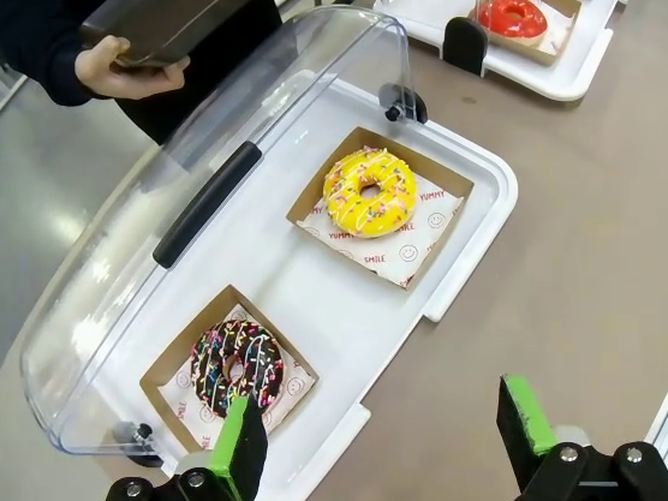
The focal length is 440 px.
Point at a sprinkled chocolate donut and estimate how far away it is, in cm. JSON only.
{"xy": [234, 343], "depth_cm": 37.5}
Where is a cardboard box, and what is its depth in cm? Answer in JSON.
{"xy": [214, 312], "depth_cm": 40.4}
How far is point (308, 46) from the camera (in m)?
0.308
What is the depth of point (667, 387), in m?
0.361
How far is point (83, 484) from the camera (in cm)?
42.5
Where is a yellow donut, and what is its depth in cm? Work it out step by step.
Position in the image: (374, 216)
Edges: (328, 212), (412, 174)
Span in pixels = sqrt((412 - 328)**2 + (212 - 174)**2) = 92 px
Actual span ~ 9.1 cm
Distance = focal length * actual span / span in pixels = 440 * 9.1 / 92 = 43.5 cm
